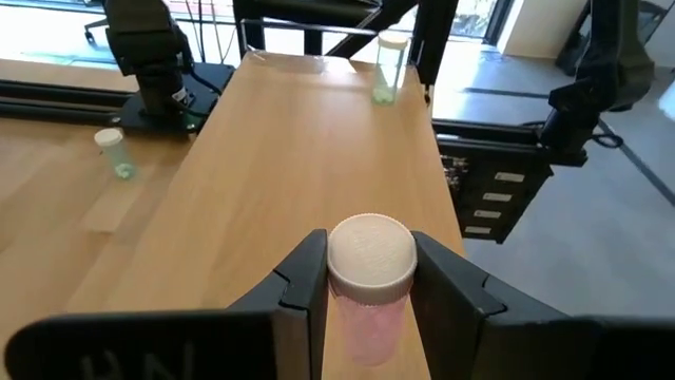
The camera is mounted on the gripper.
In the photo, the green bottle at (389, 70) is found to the right of the gripper.
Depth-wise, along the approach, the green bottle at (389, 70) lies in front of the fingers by 23.3cm.
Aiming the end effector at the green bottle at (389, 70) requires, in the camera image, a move up.
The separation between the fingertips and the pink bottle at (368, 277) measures 1.7cm.
